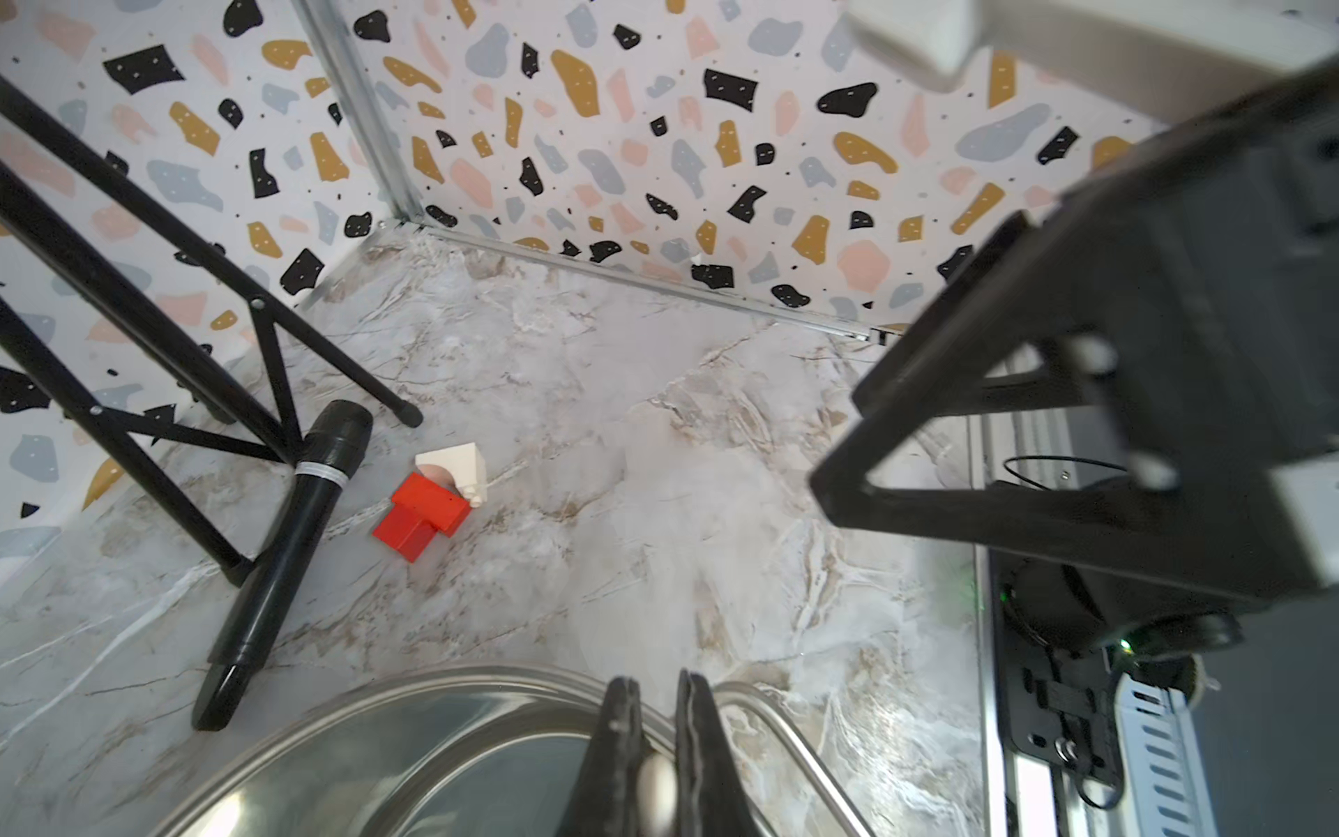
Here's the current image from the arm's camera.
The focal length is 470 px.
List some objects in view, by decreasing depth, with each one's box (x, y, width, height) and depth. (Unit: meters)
1. black microphone: [192, 400, 181, 331], 0.384 m
2. white toy block: [415, 443, 72, 65], 0.383 m
3. red toy block: [391, 472, 80, 64], 0.380 m
4. black tripod: [0, 78, 423, 651], 0.376 m
5. red toy block: [372, 506, 65, 57], 0.358 m

